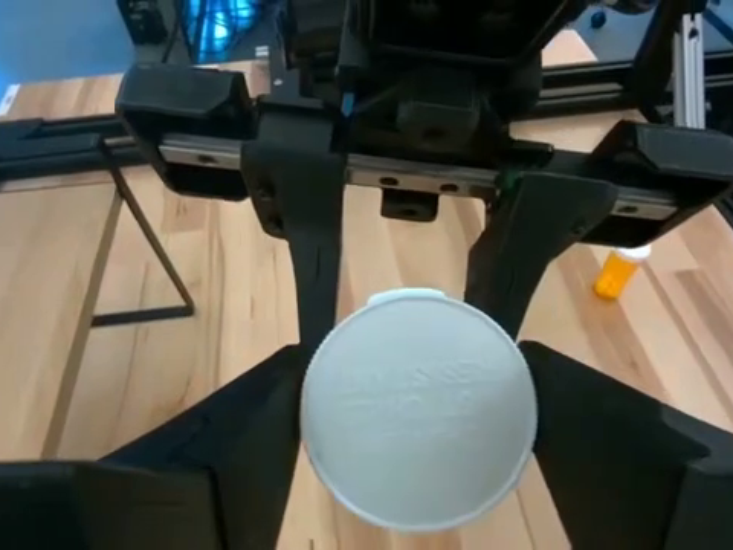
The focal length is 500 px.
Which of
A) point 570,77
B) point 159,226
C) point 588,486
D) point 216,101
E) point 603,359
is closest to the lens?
point 588,486

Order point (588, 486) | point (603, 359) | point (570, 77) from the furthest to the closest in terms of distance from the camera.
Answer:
1. point (570, 77)
2. point (603, 359)
3. point (588, 486)

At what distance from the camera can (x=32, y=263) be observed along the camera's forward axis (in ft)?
0.878

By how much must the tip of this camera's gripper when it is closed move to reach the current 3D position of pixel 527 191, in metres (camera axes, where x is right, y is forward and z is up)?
(0.036, 0.031, 0.044)

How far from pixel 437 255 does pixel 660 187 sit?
30.6cm

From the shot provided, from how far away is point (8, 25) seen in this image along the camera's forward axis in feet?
7.783

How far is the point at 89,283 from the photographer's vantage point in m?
0.261

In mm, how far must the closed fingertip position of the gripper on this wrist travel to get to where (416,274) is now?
337

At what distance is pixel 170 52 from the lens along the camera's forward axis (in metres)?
2.137

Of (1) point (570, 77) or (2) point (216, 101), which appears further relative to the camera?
(1) point (570, 77)

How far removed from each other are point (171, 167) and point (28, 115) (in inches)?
22.86

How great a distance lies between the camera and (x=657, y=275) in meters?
0.438

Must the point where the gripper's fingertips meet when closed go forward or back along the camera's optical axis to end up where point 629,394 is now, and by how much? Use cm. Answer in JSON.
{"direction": "back", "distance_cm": 3.2}

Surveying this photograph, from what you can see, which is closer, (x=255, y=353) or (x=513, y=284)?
(x=513, y=284)

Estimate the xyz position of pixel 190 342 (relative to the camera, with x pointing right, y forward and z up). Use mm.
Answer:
(-145, 405, -56)

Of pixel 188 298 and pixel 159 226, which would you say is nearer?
pixel 188 298

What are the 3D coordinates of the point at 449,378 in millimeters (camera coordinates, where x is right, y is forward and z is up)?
(16, 93, -20)

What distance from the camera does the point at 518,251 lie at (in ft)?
0.474

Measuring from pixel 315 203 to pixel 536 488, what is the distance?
11.16 inches

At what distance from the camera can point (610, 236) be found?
17.6 cm

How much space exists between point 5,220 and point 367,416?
0.294m

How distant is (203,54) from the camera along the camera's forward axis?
2.052 meters

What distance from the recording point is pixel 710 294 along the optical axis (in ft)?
1.393

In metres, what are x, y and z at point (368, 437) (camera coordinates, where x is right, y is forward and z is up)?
(0.000, 0.092, -0.031)

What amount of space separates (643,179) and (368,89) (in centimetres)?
8.8

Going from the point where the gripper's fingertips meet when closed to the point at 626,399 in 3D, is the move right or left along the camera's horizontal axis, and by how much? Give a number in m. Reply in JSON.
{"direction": "right", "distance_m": 0.031}

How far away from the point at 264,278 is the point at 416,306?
362 millimetres
